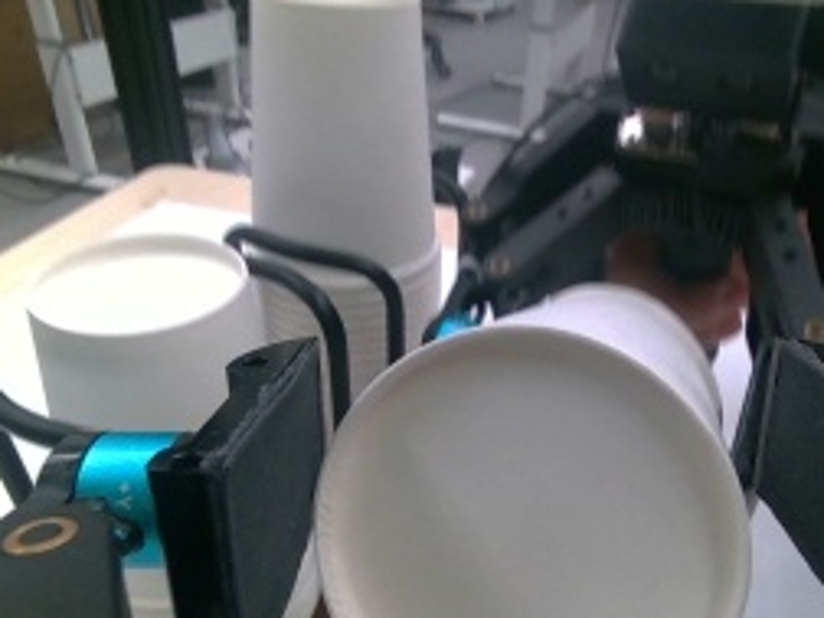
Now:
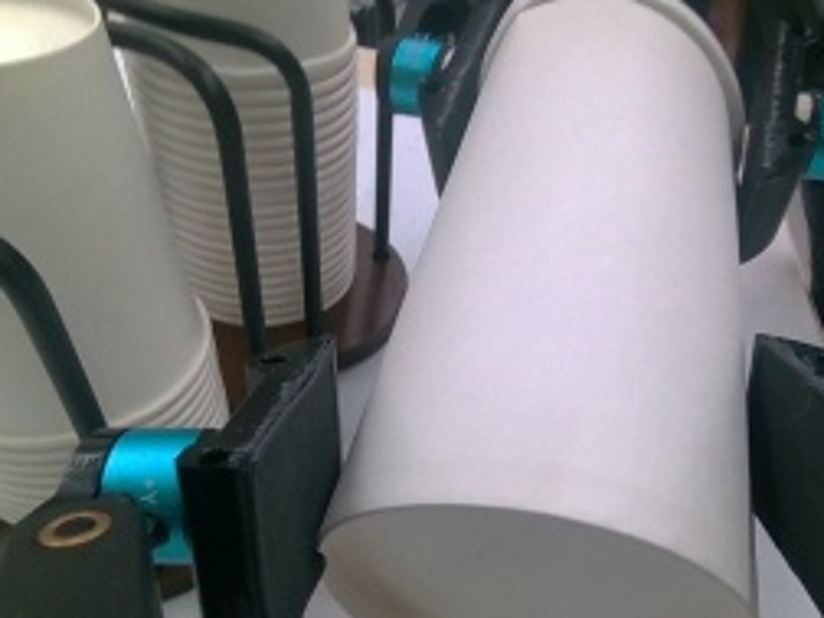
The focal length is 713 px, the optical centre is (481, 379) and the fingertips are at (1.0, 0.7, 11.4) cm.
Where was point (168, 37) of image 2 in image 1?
[293, 269]
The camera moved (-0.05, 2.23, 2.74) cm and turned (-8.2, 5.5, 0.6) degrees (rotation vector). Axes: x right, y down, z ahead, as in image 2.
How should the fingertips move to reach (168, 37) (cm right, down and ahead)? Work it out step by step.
Match in image 1: (293, 269)
Lens distortion: small
With the camera's turn undone = (293, 269) rotated by (8.2, -5.5, -0.6) degrees = (208, 159)
Shift in y = 159 − 37 = 122 px
Pixels from centre = 159 − 379 = -220 px
Depth = (focal length × move down − pixels from centre × move ahead) ÷ shift = (713 × 2.23 − (-220) × 2.74) ÷ 122 = (1589.99 − (-602.8)) ÷ 122 = 2192.79 ÷ 122 = 18.0 cm
Right of the camera = (x − centre x) × depth ÷ focal length = (168 − 481) × 18.0 ÷ 713 = -7.9 cm
Down from the camera = (y − centre y) × depth ÷ focal length = (37 − 379) × 18.0 ÷ 713 = -8.6 cm
From the fingertips = (right, down, depth) − fingertips = (-7.9, -8.6, 18.0) − (1.0, 0.7, 11.4) = (-8.9, -9.3, 6.6) cm
Between the fingers? no
